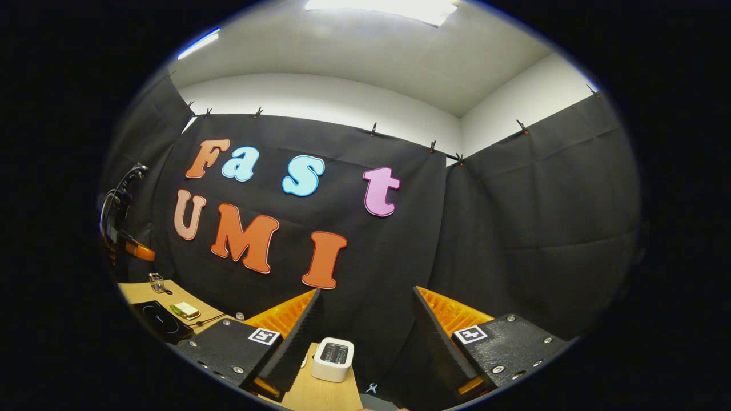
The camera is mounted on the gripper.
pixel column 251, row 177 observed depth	29.4 inches
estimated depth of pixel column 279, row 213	29.4 inches
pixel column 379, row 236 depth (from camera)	31.6 inches
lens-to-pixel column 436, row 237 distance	32.3 inches
